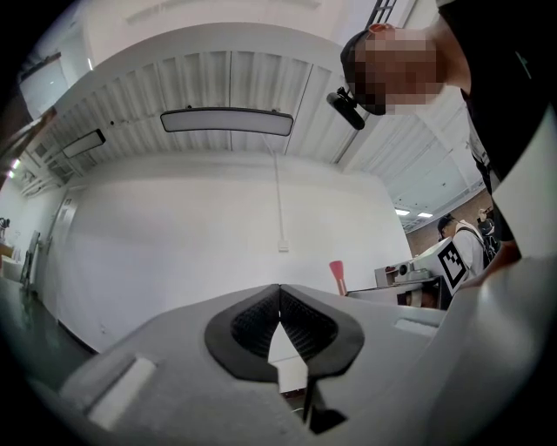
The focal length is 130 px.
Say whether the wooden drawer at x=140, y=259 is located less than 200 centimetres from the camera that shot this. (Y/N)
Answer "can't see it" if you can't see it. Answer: can't see it
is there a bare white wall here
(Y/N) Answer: Y
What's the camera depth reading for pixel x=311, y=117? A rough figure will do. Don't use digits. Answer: One hundred thirty-four centimetres
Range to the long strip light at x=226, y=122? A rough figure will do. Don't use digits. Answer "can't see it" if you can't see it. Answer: Ninety-nine centimetres
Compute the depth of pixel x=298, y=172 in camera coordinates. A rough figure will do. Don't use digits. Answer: One hundred seventy-one centimetres
